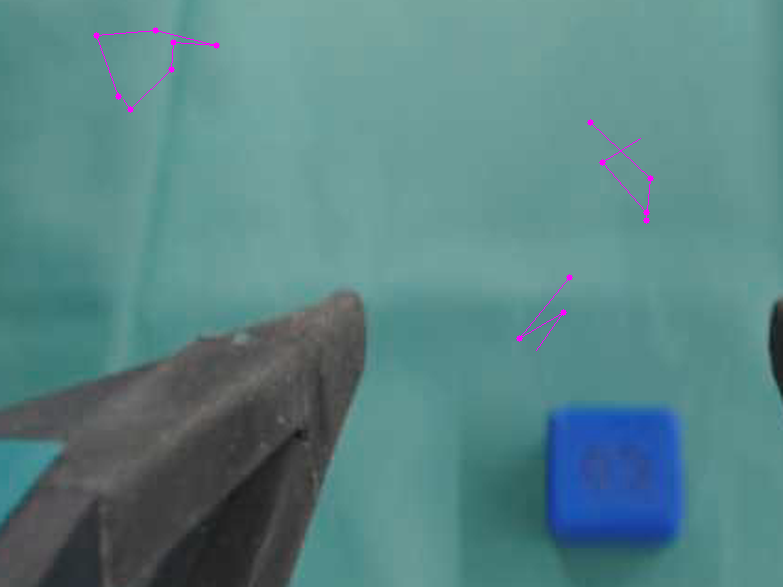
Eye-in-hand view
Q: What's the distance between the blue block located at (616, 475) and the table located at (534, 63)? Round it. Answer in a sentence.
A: In the real scene, the blue block located at (616, 475) and the table located at (534, 63) are separated by 16 cm, point to point.
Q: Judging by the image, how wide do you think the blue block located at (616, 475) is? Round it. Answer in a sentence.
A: Measured across, the blue block located at (616, 475) comes to 4 cm.
